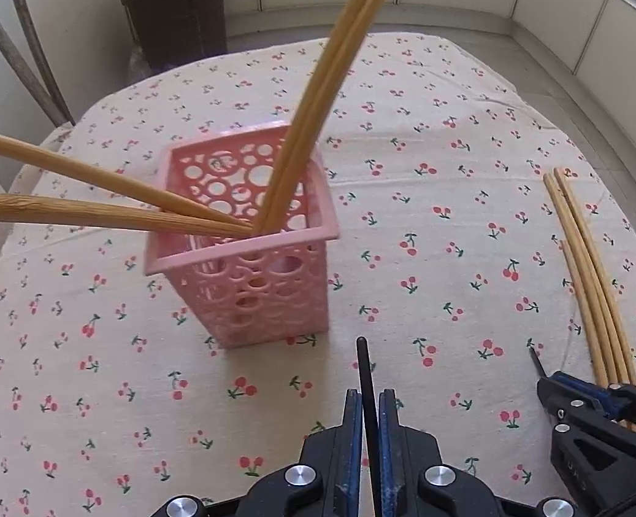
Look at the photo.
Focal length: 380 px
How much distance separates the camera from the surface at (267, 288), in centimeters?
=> 17.0 cm
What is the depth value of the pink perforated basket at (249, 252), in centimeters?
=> 13.9 cm
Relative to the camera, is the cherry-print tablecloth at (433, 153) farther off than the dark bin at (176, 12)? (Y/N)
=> N
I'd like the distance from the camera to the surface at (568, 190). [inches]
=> 11.1 in
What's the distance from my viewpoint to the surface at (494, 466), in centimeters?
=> 17.2 cm
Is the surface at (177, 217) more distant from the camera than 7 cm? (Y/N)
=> Y
